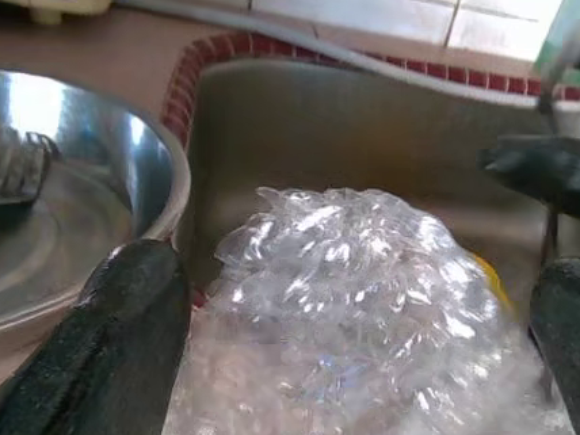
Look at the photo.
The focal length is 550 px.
[request] Who's closer to the camera, the surface at column 103, row 206 or the surface at column 88, row 336? Answer in a sentence.
[reply] The nearer to the camera, of the surface at column 103, row 206 and the surface at column 88, row 336, is the surface at column 88, row 336.
[request] How far off is the surface at column 548, row 168 from whoever took this picture? I need it in mm. Answer in a sentence.
[reply] The z-distance from the camera to the surface at column 548, row 168 is 186 mm.
[request] Judging by depth only, is the surface at column 100, row 107 nearer to the viewer than the surface at column 522, row 21? Write 1 for yes and 0 for no.
[reply] 1
[request] From where this photo was taken, how far away is the surface at column 289, row 22? I need it in mm. Answer in a sentence.
[reply] The surface at column 289, row 22 is at a depth of 497 mm.
[request] Compute the depth of the surface at column 7, row 267 in camera coordinates. I need it in mm. Answer in a sentence.
[reply] The surface at column 7, row 267 has a depth from the camera of 193 mm.
[request] Judging from the image, how far is the surface at column 88, row 336 from the surface at column 100, row 107? I need it in mm. Answer in a sentence.
[reply] The surface at column 88, row 336 and the surface at column 100, row 107 are 178 mm apart.
